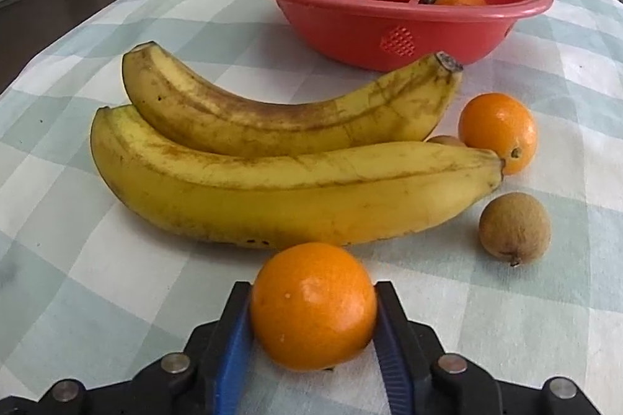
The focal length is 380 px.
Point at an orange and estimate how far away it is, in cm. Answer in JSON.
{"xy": [311, 293], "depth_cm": 9.8}
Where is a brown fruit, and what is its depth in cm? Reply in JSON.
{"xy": [514, 223], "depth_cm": 11.8}
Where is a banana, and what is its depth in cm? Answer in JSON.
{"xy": [353, 195], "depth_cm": 11.5}
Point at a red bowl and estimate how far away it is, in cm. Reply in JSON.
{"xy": [349, 28], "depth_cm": 16.9}
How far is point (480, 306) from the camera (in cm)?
12.3
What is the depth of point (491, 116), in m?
0.140
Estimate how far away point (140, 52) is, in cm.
14.0
